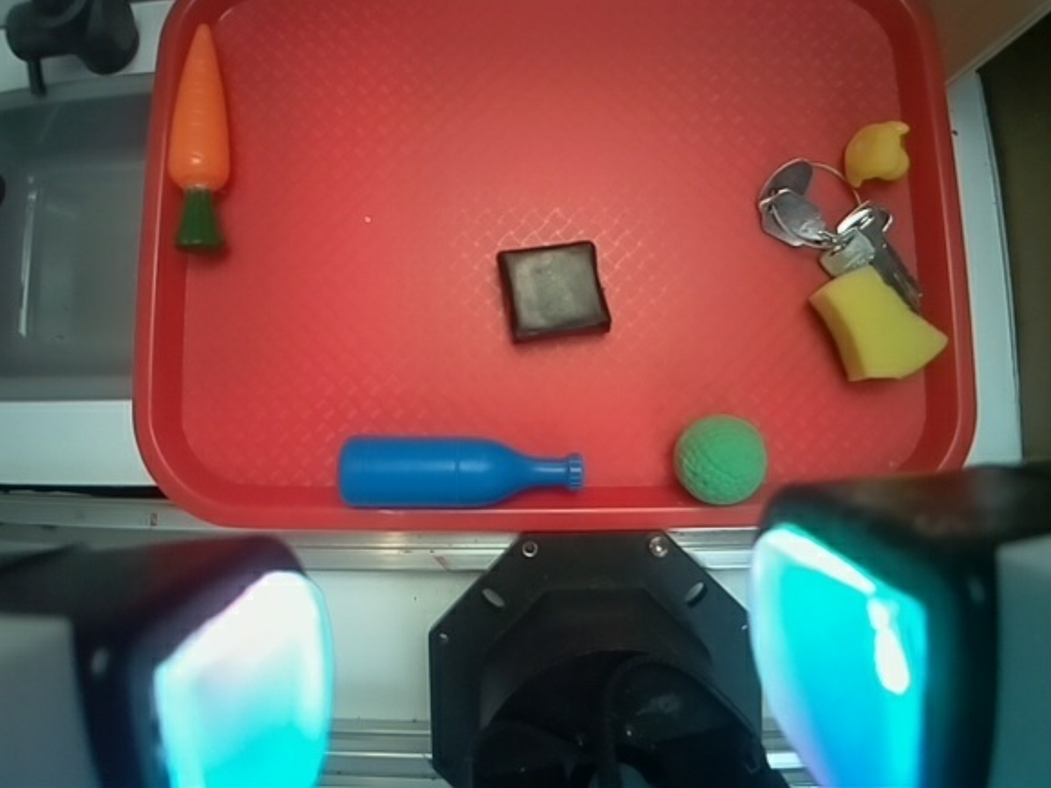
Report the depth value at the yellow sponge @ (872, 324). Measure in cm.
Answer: 28.2
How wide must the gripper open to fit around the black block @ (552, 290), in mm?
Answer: 44
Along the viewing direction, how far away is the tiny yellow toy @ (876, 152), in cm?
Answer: 29.1
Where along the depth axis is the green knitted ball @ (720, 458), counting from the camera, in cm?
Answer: 26.9
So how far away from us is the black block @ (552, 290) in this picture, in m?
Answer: 0.284
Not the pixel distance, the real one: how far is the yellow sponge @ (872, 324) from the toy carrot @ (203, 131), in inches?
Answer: 13.3
